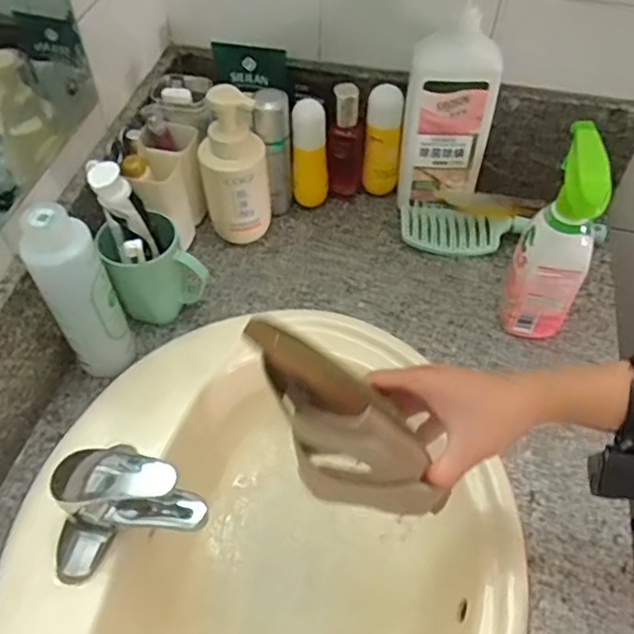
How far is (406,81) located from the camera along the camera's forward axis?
73.3 cm

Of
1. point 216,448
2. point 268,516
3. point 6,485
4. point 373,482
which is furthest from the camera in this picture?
point 216,448

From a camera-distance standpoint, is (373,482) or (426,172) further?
(426,172)

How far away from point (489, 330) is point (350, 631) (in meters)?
0.352

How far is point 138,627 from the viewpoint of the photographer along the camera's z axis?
0.591m

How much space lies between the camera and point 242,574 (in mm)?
637

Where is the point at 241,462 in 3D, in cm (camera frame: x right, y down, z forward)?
(-8.8, 16.9, 72.0)

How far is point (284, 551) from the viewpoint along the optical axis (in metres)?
0.652

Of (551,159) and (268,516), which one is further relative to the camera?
(551,159)

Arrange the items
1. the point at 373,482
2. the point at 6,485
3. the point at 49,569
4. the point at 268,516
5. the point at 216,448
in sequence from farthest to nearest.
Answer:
the point at 216,448
the point at 268,516
the point at 6,485
the point at 49,569
the point at 373,482

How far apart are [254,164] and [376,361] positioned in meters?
0.265

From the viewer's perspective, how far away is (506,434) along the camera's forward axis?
430 millimetres

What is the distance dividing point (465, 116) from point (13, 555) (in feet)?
2.089

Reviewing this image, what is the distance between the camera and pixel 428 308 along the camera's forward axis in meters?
0.731

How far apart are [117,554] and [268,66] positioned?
542mm

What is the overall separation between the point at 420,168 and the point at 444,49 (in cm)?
15.2

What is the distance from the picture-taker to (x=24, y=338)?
0.593 metres

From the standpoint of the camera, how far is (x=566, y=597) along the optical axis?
0.539 metres

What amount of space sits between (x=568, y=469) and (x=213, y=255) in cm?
47.2

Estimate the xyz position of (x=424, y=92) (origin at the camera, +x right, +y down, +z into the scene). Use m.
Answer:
(0.118, -0.245, 0.682)

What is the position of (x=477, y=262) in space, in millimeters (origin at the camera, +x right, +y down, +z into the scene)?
(199, -67, 770)

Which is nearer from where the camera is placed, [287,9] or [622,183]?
[287,9]

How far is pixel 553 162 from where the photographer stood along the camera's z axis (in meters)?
0.784
